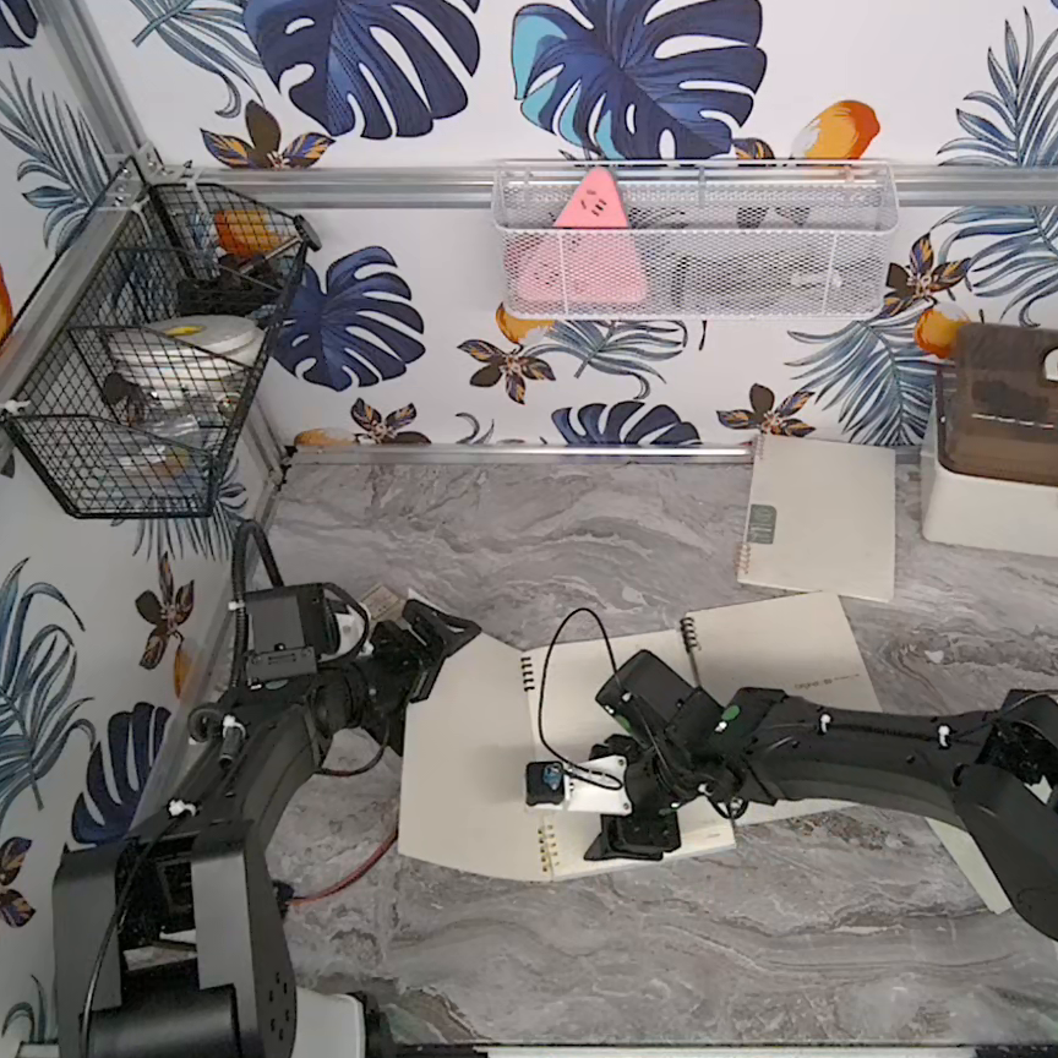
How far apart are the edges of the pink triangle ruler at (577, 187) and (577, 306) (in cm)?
11.4
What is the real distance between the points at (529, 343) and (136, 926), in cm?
82.0
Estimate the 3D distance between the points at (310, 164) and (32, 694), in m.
0.582
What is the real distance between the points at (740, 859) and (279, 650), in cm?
47.3
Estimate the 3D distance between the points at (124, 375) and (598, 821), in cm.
59.6
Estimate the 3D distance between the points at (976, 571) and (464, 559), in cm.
63.2
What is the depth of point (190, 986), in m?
0.447
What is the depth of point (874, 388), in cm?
120.2
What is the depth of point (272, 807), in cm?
56.8
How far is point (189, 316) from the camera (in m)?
0.917
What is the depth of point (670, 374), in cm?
118.1
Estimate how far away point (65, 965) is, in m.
0.436
